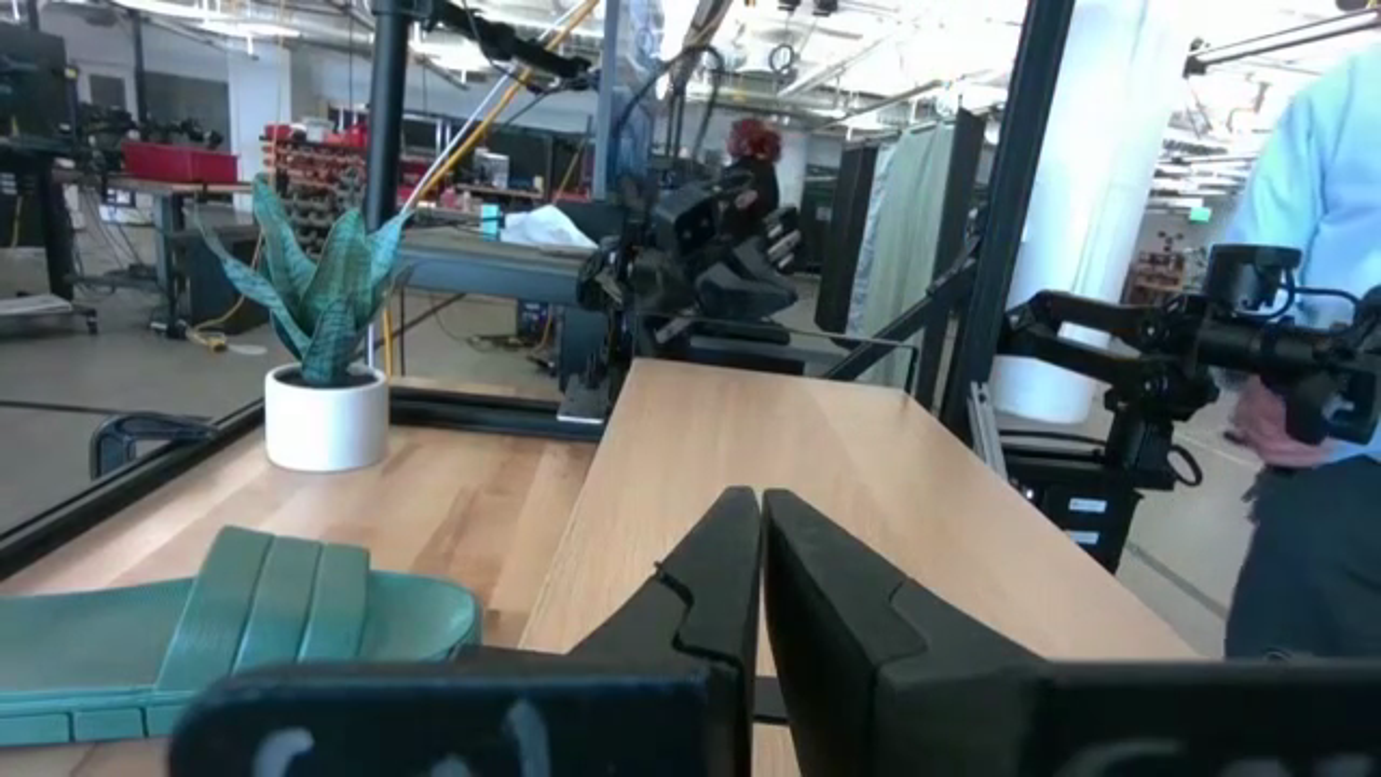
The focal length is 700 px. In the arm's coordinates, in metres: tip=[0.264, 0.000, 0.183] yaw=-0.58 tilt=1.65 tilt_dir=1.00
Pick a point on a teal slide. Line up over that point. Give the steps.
Teal slide: pixel (83, 670)
Going straight down, the gripper lands: below the image
Offset right in the image ≈ -0.251 m
Offset up in the image ≈ 0.151 m
Image right, in the arm's axes = (cos(yaw), sin(yaw)) = (cos(-0.58), sin(-0.58)) = (0.836, -0.548)
Image up, in the arm's axes = (-sin(yaw), cos(yaw)) = (0.548, 0.836)
Move = offset right × image right + offset up × image up = -0.251 × (0.836, -0.548) + 0.151 × (0.548, 0.836) = (-0.127, 0.264) m
Goal = tip + move = (0.264, 0.000) + (-0.127, 0.264) = (0.137, 0.264) m
Distance to move = √((-0.127)² + 0.264²) = 0.293 m
Lined up before the move (within 0.02 m)? 0.293 ≥ 0.02, so no
